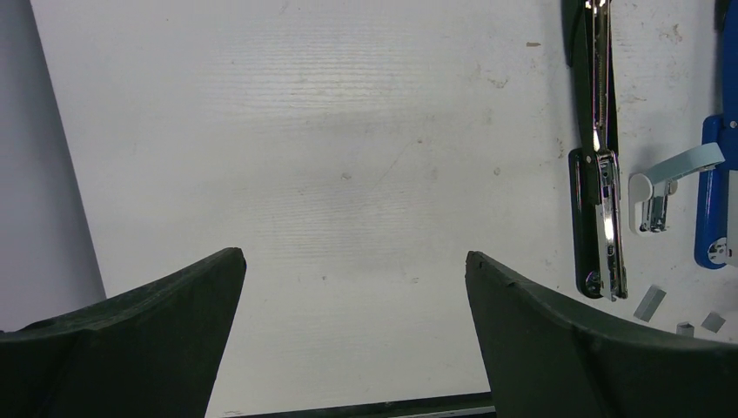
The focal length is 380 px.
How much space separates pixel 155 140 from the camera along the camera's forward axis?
0.32 meters

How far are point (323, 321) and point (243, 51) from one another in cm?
25.2

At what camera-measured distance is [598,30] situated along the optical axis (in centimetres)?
29.1

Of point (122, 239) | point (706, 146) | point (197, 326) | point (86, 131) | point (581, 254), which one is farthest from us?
point (581, 254)

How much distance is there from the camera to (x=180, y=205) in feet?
1.08

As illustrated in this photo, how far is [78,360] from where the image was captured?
0.06 metres

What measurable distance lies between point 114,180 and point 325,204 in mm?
182

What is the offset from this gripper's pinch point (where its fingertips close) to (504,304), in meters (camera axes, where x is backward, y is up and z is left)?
(0.044, -0.009, -0.044)

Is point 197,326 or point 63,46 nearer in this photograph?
point 197,326

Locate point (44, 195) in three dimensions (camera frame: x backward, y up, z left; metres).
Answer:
(-0.318, 0.016, 0.275)

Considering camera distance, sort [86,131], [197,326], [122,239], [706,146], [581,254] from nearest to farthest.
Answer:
[197,326] → [706,146] → [86,131] → [122,239] → [581,254]

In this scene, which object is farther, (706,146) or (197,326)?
(706,146)

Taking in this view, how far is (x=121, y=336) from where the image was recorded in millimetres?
75

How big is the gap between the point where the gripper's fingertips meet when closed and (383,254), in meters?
0.21

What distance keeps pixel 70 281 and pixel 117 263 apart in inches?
1.87

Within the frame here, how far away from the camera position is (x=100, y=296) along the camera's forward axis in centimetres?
34.7

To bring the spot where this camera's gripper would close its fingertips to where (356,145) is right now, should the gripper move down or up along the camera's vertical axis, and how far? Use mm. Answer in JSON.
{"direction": "up", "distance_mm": 76}

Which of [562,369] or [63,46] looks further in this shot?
[63,46]

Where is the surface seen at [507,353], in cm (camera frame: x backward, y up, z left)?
(-10.4, -3.9, -3.9)

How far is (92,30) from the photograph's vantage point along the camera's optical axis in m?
0.29

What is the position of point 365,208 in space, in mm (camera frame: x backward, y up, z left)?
(-343, 5, 2)

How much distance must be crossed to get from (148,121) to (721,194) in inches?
20.43

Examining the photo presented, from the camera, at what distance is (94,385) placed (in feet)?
0.22

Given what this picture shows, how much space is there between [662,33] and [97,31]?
1.534 ft

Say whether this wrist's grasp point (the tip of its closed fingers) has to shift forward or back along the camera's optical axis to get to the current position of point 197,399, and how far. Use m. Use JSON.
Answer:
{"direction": "back", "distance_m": 0.040}

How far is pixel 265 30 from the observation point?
29.9 centimetres

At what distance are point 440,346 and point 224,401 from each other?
229 millimetres
